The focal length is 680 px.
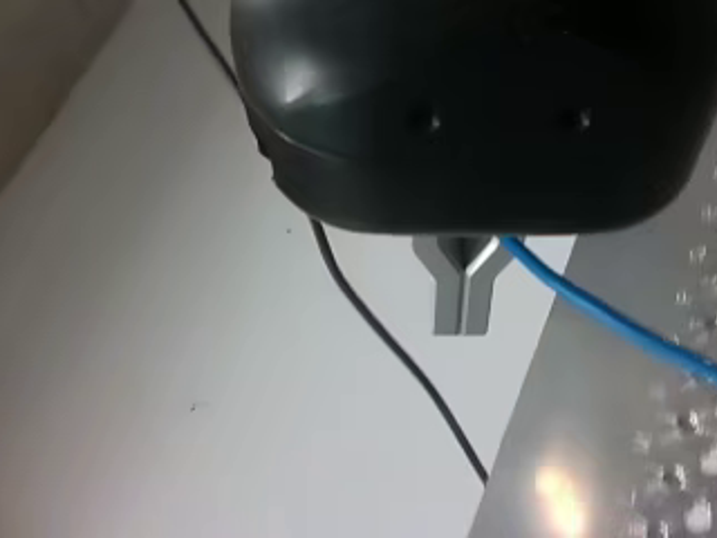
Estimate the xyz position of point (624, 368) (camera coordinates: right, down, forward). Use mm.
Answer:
(100, 37, 249)

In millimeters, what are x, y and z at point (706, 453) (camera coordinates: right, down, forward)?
(117, 62, 220)

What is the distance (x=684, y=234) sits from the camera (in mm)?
266

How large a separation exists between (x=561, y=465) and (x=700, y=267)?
0.307 ft

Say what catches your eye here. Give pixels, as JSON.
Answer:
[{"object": "blue cable", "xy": [644, 337]}]

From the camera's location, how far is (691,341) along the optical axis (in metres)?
0.242

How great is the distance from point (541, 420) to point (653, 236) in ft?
0.294

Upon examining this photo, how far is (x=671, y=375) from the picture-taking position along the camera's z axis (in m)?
0.239

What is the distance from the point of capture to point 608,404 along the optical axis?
0.804 feet

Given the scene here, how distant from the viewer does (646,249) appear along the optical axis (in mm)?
270

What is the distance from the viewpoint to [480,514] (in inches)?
9.71

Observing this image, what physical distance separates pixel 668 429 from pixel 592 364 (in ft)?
0.122

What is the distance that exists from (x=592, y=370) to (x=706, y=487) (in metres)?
0.057

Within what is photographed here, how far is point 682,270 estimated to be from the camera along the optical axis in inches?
10.18

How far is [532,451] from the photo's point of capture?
0.820 ft
